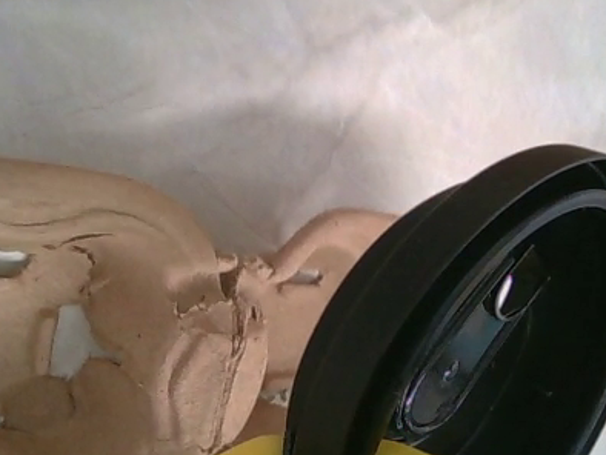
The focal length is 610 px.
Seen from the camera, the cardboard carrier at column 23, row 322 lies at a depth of 171 millimeters.
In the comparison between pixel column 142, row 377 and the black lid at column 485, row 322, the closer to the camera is the black lid at column 485, row 322.
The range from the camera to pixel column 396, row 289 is 70 millimeters.
